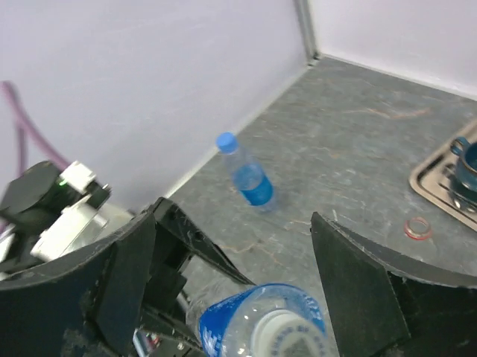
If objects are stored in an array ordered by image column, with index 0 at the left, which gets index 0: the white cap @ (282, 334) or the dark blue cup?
the white cap
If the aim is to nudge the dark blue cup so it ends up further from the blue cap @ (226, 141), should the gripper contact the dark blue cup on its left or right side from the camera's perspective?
left
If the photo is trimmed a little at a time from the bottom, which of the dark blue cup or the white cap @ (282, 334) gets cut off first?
the white cap
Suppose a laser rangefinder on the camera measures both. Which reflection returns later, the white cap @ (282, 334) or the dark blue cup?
the dark blue cup
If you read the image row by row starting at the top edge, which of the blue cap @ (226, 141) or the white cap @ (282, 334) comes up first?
the blue cap
